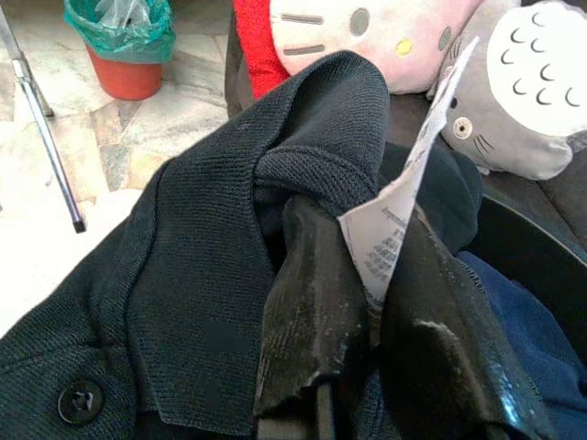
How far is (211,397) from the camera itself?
101 mm

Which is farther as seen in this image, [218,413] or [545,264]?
[545,264]

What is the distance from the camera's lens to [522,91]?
576 mm

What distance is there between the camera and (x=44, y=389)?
9.7 centimetres

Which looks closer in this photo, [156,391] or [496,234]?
[156,391]

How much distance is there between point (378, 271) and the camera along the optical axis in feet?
0.21

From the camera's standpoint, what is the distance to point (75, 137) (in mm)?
1037

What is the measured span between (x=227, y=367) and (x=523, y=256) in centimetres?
24.2

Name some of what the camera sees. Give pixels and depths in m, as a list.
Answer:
- black garment [230, 256]: 0.110 m

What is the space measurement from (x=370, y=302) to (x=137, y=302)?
3.21 inches

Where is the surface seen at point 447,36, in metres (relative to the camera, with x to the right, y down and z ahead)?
(0.268, -0.315, 0.658)

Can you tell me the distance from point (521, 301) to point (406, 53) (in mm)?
530

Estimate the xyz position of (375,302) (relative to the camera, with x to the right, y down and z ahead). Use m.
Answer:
(0.014, 0.015, 0.065)

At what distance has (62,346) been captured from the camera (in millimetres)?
104

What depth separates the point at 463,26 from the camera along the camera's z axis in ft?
2.17

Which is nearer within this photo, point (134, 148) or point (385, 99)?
point (385, 99)

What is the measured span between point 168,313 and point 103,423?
32mm

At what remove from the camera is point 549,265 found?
0.26 meters
